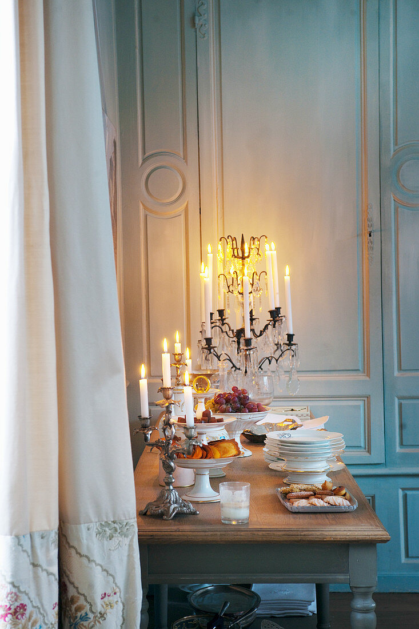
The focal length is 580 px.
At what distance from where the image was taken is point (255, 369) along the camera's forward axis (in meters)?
2.29

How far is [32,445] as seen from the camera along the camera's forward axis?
1104mm

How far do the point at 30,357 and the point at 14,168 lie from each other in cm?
36

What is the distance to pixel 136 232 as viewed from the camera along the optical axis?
3.31m

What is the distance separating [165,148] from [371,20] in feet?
4.49

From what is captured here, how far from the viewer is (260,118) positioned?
3293mm

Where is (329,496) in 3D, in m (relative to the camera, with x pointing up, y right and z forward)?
(-0.50, 0.33, 1.59)

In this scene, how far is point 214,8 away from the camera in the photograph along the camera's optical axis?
3.27 meters

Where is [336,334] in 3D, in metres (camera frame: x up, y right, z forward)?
(-0.12, 0.73, 3.29)

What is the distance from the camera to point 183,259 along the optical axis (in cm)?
331

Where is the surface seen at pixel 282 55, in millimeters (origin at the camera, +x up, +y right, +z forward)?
(1475, 414, 3283)

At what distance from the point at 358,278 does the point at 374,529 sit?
6.74ft

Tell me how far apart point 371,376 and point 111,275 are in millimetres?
2374

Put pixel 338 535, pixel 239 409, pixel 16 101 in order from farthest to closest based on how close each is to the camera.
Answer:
pixel 239 409
pixel 338 535
pixel 16 101

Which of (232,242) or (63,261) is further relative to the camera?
(232,242)

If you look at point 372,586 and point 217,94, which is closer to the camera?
point 372,586

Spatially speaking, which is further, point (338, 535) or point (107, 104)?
point (107, 104)

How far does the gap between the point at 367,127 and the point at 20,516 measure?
9.57ft

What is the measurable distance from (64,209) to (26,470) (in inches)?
20.0

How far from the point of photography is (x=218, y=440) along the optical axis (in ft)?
5.64

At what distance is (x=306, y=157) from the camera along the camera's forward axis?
3.29 m

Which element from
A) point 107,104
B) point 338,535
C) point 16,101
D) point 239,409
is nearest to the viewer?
point 16,101

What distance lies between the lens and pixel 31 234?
1.11 m
